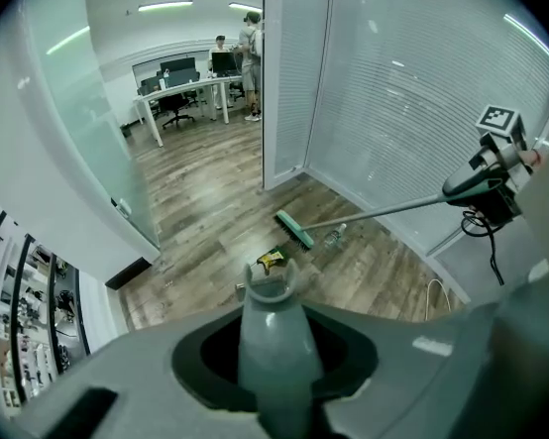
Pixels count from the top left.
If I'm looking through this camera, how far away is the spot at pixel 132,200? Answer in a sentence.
The distance from the camera to the spot at pixel 132,200 is 26.9 in.

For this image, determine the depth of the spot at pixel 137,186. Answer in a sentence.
The distance from the camera to the spot at pixel 137,186 comes out to 34.3 in.

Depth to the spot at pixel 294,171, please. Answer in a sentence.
The spot at pixel 294,171 lies at roughly 51.0 in from the camera.

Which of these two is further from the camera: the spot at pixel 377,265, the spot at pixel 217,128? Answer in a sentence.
Out of the spot at pixel 377,265 and the spot at pixel 217,128, the one further from the camera is the spot at pixel 217,128.

